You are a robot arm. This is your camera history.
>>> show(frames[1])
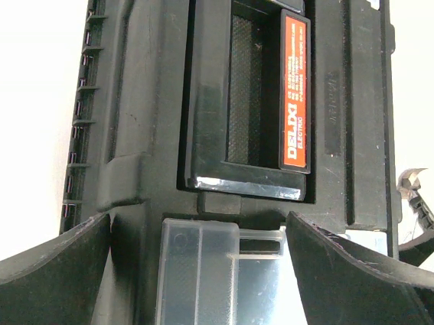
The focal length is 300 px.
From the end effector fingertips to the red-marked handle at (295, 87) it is 90 mm.
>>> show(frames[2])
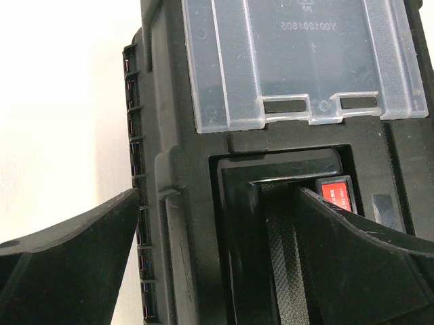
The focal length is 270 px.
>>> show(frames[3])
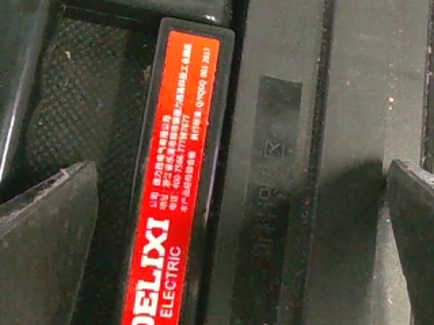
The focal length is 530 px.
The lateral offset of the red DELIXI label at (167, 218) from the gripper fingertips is 18 mm to the left.
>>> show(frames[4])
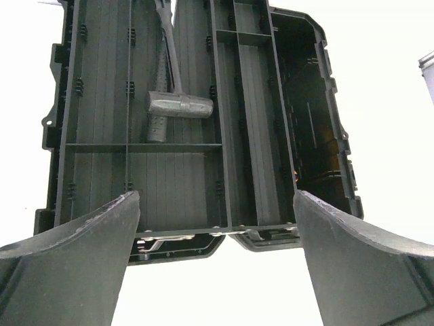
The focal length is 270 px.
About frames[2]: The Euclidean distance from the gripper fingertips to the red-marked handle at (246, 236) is 29 mm.
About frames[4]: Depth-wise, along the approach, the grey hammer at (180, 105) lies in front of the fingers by 135 mm.
